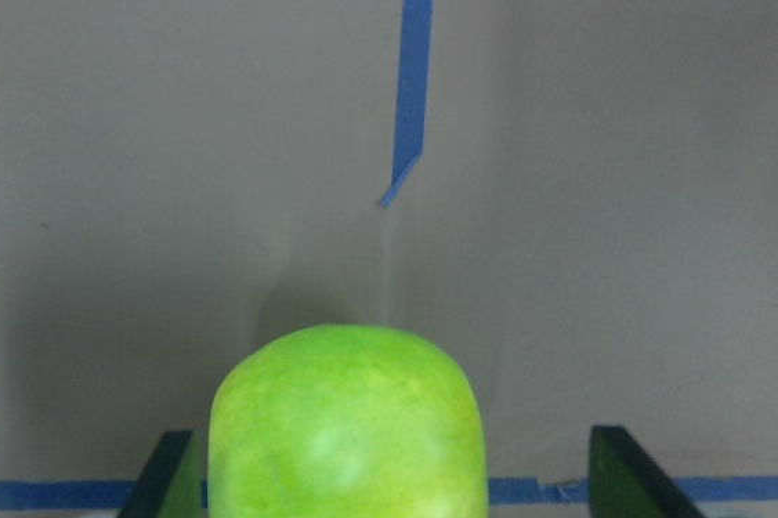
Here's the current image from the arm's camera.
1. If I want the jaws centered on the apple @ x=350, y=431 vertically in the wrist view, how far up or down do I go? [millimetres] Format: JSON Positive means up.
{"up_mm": 6}
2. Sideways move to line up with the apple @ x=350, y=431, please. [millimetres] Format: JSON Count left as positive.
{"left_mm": 10}
